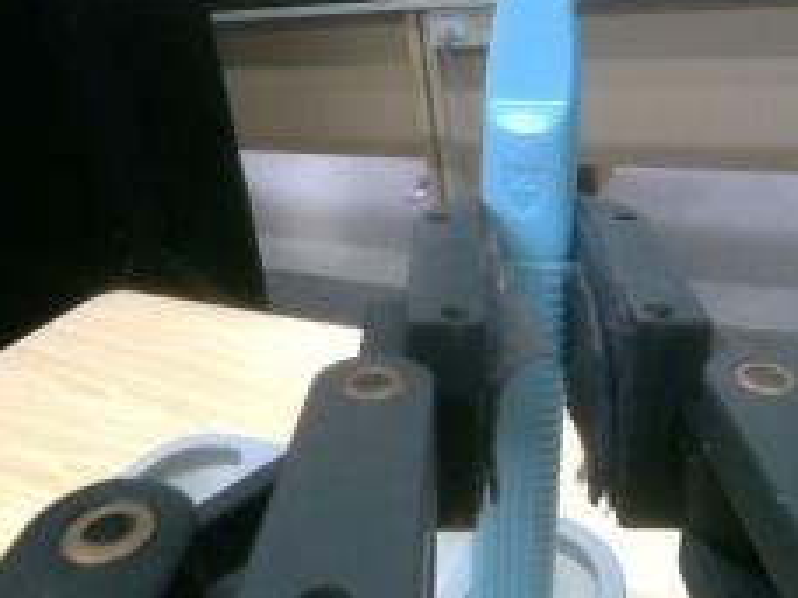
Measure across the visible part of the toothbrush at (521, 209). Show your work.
Real span ≈ 1.1 cm
Edges: (487, 208), (571, 211)
Span in the image = √((571 - 487)² + (211 - 208)²) = 84 px
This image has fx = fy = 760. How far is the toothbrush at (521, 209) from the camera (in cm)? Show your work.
Distance from the camera = focal length · real span / span in the image = 760 · 1.1 / 84 = 10.0 cm
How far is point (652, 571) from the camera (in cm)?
30.4
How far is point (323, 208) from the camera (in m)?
2.562
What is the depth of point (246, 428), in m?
0.423
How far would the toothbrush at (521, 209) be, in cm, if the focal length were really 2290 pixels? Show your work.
Distance from the camera = focal length · real span / span in the image = 2290 · 1.1 / 84 = 30.0 cm
